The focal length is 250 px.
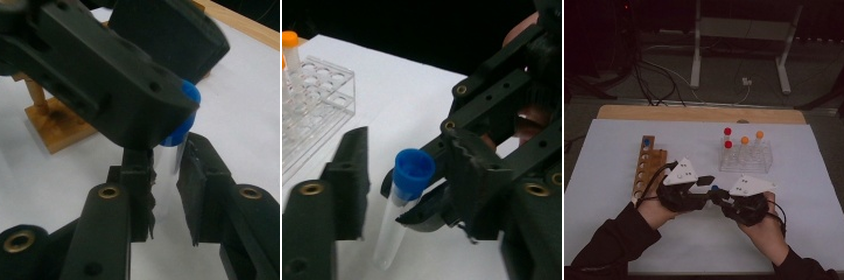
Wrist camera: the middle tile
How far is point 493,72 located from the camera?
143 mm

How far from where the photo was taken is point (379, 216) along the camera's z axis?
26.3 cm

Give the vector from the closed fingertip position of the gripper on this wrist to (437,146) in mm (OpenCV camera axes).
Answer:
(15, -4, 21)

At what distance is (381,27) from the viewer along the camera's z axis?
1.017m

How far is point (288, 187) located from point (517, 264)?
264 millimetres

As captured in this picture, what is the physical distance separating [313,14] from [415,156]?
150.3 cm

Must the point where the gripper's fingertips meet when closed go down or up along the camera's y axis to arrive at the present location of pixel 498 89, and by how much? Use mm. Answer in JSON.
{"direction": "up", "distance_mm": 34}

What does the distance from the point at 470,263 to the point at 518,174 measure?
0.562 ft

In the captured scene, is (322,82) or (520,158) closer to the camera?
(520,158)

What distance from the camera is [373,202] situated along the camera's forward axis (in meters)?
0.273

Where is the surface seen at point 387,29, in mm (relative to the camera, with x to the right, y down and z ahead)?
(-138, -439, 999)

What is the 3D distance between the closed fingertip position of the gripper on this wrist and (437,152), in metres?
0.024

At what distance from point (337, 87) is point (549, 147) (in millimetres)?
247

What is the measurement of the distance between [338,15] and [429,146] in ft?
4.115

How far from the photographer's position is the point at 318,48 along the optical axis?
1.628 feet

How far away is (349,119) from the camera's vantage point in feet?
1.179

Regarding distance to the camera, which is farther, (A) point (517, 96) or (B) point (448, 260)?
(B) point (448, 260)

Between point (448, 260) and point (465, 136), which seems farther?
point (448, 260)

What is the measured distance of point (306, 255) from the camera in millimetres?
48

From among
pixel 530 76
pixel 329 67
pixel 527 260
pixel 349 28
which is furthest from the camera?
pixel 349 28

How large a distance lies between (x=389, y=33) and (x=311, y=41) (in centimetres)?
54.5

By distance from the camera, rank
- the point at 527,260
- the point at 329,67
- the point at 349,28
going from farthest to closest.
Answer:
the point at 349,28 > the point at 329,67 > the point at 527,260

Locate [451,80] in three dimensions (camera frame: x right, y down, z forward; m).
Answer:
(0.052, -0.106, 0.469)

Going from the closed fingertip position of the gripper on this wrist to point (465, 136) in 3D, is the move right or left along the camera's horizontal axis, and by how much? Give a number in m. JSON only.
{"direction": "right", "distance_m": 0.023}

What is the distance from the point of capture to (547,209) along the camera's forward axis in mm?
66

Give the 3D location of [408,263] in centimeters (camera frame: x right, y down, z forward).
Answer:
(-1.3, 11.5, 23.6)

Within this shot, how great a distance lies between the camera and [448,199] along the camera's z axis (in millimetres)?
114
